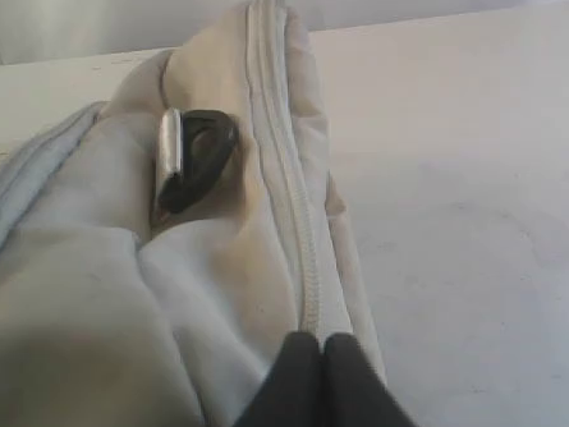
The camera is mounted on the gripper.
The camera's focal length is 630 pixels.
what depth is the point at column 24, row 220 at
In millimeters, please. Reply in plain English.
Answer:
The camera is separated from the point at column 24, row 220 by 163 mm.
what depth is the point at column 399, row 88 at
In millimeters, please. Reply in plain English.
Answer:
The camera is separated from the point at column 399, row 88 by 554 mm.
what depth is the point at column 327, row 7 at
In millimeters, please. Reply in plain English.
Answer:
The camera is separated from the point at column 327, row 7 by 745 mm.
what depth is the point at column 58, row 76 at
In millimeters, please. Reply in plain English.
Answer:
The camera is separated from the point at column 58, row 76 by 677 mm.
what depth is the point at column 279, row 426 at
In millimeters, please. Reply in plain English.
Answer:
The camera is separated from the point at column 279, row 426 by 83 mm.
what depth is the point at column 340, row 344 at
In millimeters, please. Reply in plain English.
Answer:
The camera is separated from the point at column 340, row 344 by 108 mm.
